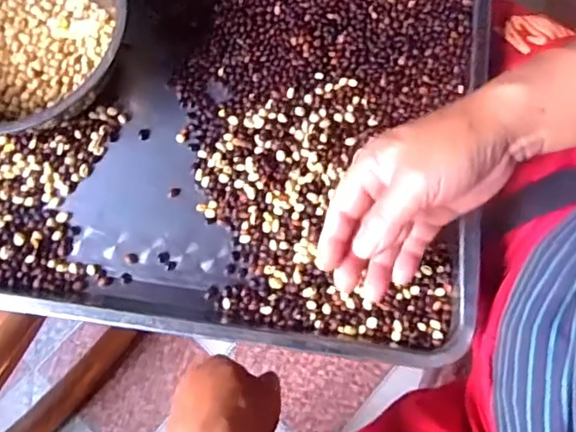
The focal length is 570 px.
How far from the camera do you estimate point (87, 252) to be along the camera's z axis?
45.6cm

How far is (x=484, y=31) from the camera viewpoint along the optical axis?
459mm

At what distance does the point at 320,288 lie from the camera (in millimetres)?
442

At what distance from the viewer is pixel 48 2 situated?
48.1cm

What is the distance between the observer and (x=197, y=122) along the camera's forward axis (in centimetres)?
47.8

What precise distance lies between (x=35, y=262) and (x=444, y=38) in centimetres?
38.3

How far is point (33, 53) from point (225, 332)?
0.285 meters

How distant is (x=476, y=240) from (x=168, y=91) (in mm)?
285

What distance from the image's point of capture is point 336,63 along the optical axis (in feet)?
1.596

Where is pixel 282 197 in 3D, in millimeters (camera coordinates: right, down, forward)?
(-5, -15, 448)

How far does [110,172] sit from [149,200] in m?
0.042

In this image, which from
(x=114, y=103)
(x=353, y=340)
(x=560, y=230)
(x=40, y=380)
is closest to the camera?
(x=560, y=230)

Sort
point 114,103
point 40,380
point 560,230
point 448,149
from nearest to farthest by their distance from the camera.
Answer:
point 448,149 < point 560,230 < point 114,103 < point 40,380

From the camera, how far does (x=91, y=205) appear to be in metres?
0.465

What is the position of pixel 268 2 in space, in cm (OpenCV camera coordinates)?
(-1.8, -19.1, 49.1)

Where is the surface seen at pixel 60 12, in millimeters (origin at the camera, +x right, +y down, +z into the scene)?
(-199, -179, 478)

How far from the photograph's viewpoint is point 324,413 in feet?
2.700

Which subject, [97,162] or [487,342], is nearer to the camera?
[487,342]

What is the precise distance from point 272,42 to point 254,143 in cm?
9.8

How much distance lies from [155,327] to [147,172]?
13.0 centimetres

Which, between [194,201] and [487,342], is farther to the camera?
[194,201]

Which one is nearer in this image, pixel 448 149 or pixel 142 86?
pixel 448 149

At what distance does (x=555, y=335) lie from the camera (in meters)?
0.360
